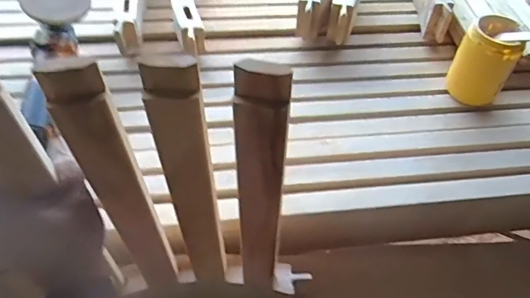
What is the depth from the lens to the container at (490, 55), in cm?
77.2
